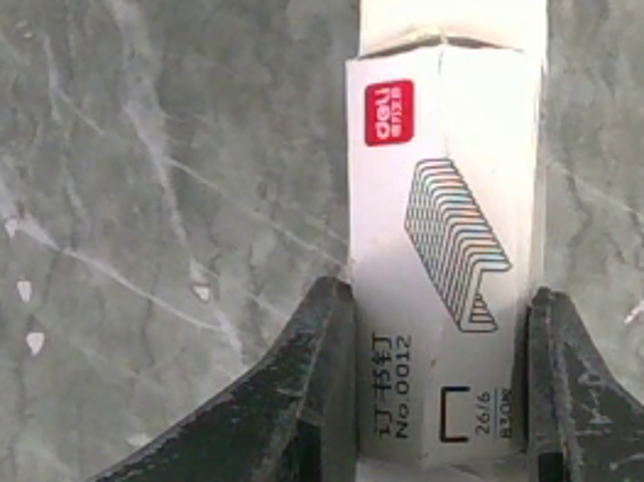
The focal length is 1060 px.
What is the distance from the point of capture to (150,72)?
0.743 feet

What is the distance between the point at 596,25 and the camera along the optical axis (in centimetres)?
20.5

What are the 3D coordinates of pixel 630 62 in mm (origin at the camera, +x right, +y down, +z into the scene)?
(62, -36, 203)

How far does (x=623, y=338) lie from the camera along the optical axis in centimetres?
19.8

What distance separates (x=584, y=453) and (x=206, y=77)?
15.4cm

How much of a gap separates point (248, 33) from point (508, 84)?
98mm

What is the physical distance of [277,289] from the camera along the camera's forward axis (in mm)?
215

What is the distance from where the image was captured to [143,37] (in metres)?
0.23

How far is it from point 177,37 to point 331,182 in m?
0.04

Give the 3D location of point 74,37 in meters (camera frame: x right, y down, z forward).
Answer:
(-0.051, -0.043, 0.231)

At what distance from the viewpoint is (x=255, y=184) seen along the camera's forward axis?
0.718ft

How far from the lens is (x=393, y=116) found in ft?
0.45

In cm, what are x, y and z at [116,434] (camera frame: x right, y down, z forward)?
(-3.9, 3.8, 22.0)

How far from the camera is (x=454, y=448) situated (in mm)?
134

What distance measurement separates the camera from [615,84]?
20.3 centimetres
